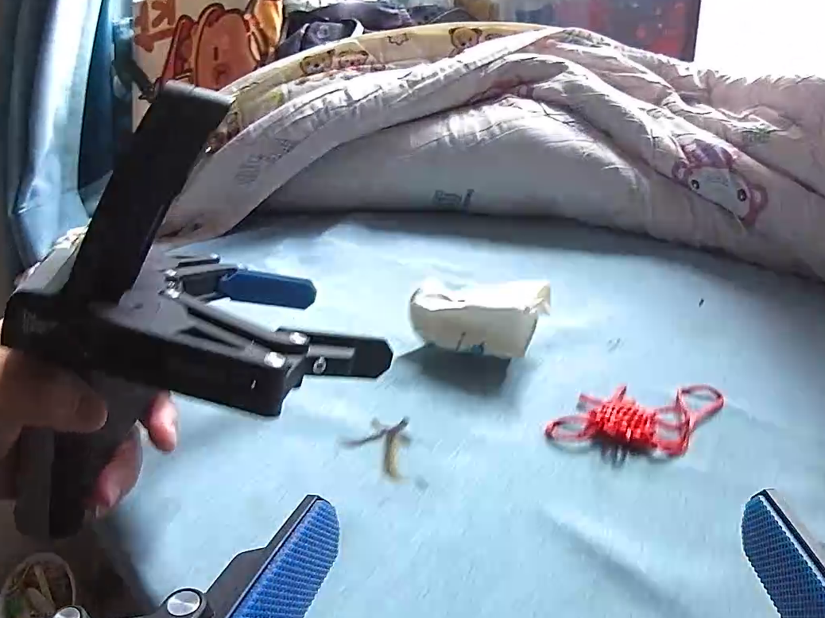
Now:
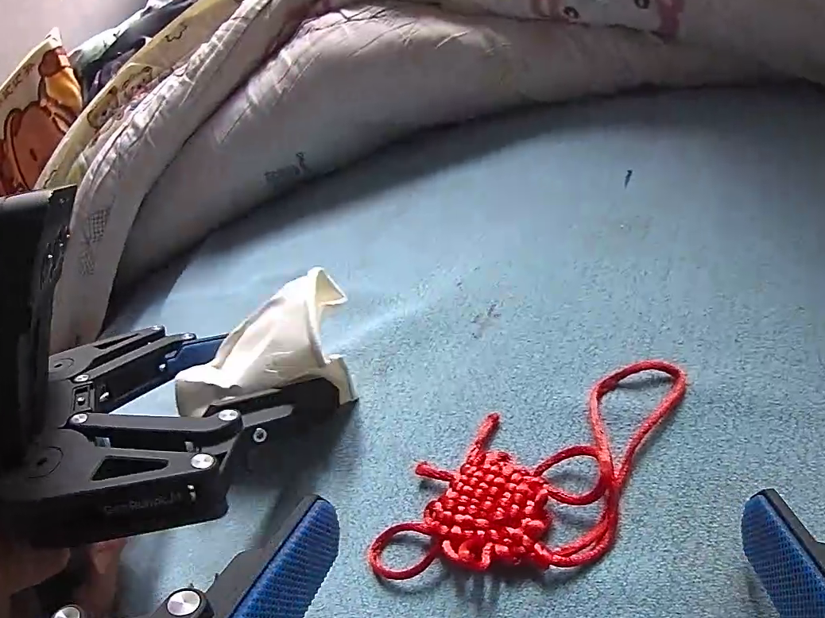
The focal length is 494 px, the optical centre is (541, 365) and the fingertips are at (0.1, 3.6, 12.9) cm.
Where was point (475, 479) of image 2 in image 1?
[619, 405]
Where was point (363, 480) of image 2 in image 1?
[538, 395]
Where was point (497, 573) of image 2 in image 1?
[627, 447]
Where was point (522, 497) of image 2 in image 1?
[644, 419]
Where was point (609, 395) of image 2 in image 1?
[685, 395]
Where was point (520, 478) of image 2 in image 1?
[642, 411]
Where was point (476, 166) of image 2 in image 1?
[602, 258]
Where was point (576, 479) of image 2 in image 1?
[670, 419]
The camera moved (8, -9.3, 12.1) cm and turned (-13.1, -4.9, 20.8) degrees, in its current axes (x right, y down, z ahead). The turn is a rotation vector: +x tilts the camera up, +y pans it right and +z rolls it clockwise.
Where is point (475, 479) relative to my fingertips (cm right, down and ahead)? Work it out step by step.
In image 1: (619, 405)
Lens distortion: small
With the camera's turn undone = (619, 405) rotated by (13.1, 4.9, -20.8) degrees = (652, 254)
Shift in y = 254 - 479 = -225 px
Pixels from centre = 254 - 365 = -111 px
Depth = (focal length * move down - pixels from centre * move ahead) / shift = (494 * (-9.3) - (-111) * 12.1) / (-225) = (-4594.2 - (-1343.1)) / (-225) = -3251.1 / (-225) = 14.4 cm
Right of the camera = (x - centre x) * depth / focal length = (475 - 541) * 14.4 / 494 = -1.9 cm
Down from the camera = (y - centre y) * depth / focal length = (479 - 365) * 14.4 / 494 = 3.3 cm
Offset = (right, down, depth) - fingertips = (-1.9, 3.3, 14.4) - (0.1, 3.6, 12.9) = (-2.0, -0.3, 1.5) cm
Would the fingertips close on that exact spot? maybe
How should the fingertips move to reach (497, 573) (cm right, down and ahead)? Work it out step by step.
In image 1: (627, 447)
Lens distortion: small
With the camera's turn undone = (627, 447) rotated by (13.1, 4.9, -20.8) degrees = (674, 292)
Shift in y = 292 - 573 = -281 px
Pixels from centre = 292 - 365 = -73 px
Depth = (focal length * move down - pixels from centre * move ahead) / shift = (494 * (-9.3) - (-73) * 12.1) / (-281) = (-4594.2 - (-883.3)) / (-281) = -3710.9 / (-281) = 13.2 cm
Right of the camera: about -1.3 cm
Down from the camera: about 6.0 cm
Offset = (right, down, depth) - fingertips = (-1.3, 6.0, 13.2) - (0.1, 3.6, 12.9) = (-1.4, 2.4, 0.3) cm
Would the fingertips close on that exact spot? no
